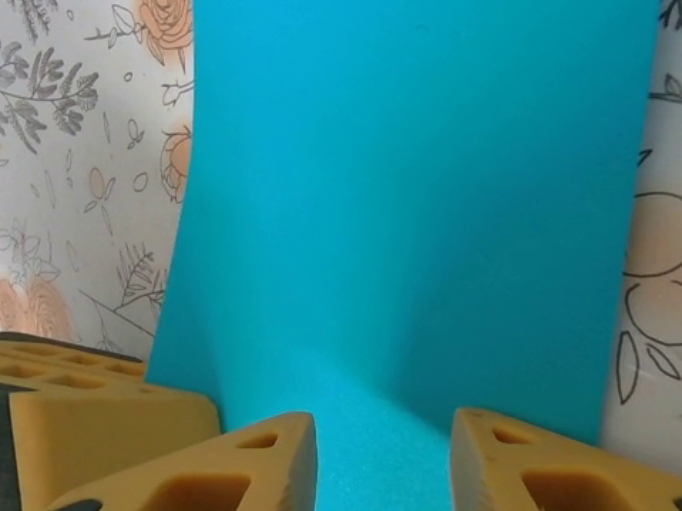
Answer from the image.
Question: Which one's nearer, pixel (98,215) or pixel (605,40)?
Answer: pixel (605,40)

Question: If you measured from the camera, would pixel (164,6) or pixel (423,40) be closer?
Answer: pixel (423,40)

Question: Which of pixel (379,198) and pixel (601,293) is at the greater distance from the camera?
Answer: pixel (379,198)

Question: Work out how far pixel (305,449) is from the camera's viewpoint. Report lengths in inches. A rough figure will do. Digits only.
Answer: 3

